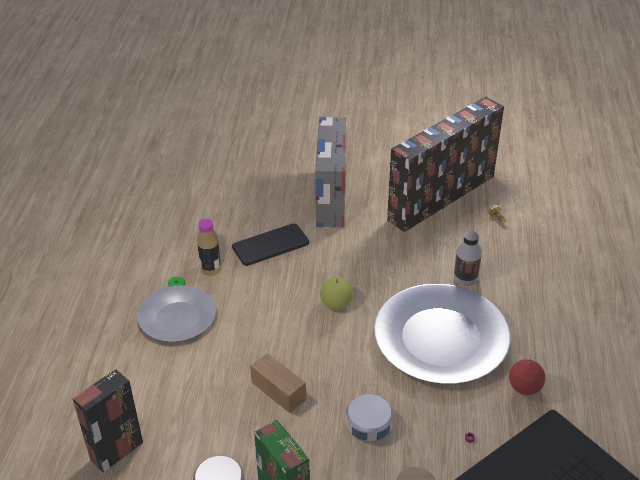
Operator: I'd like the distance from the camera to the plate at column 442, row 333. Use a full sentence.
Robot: The plate at column 442, row 333 has a depth from the camera of 183 centimetres.
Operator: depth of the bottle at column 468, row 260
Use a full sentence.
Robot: The photo places the bottle at column 468, row 260 at a depth of 189 centimetres.
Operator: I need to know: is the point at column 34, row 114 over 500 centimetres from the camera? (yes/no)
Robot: no
